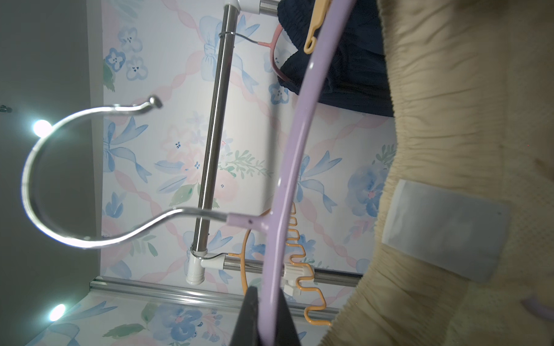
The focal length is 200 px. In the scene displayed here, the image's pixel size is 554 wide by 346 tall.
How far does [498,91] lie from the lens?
93 mm

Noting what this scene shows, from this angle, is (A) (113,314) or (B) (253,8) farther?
(A) (113,314)

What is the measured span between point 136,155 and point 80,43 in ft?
0.924

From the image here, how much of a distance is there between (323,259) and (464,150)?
0.621 m

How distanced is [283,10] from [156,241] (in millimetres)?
650

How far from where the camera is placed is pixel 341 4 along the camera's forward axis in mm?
63

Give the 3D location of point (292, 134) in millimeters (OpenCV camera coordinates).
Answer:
(5, -11, 64)

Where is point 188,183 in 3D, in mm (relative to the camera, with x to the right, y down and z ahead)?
(-262, 29, 591)

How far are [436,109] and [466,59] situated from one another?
2.1 cm

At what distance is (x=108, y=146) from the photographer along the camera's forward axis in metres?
0.567

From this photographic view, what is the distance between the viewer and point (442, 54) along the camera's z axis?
0.097m

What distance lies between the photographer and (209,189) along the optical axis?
0.324 meters

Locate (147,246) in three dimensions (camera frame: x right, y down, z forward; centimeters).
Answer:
(-40.1, 21.4, 61.1)

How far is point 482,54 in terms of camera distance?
0.304 feet

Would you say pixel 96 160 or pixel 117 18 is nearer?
pixel 117 18

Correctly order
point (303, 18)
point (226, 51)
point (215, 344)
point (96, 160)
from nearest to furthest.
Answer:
point (303, 18) < point (226, 51) < point (215, 344) < point (96, 160)

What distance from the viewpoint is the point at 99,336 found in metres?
0.470

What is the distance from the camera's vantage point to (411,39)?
0.340ft

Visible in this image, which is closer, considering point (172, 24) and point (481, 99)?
point (481, 99)

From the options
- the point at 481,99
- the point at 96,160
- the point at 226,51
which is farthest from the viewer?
the point at 96,160

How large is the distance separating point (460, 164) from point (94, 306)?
2.702 feet

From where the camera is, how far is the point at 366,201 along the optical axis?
0.618 m

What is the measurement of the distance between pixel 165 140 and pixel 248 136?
0.236 m
